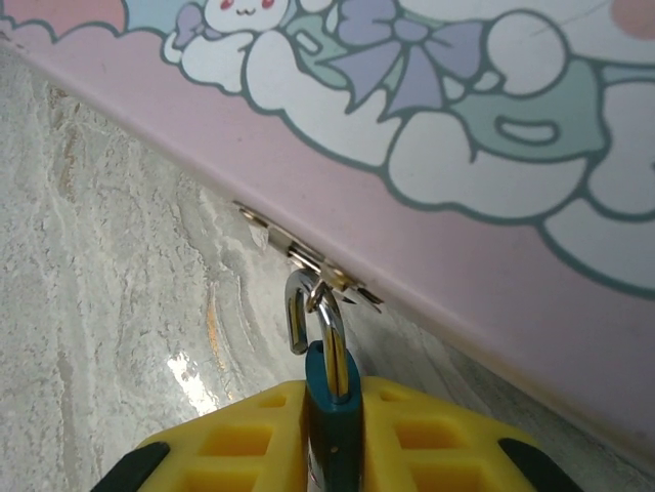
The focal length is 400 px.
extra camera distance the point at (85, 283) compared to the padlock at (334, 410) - 68 millimetres
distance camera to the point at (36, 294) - 148 millimetres
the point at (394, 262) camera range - 40 millimetres
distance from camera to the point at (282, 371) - 116 millimetres
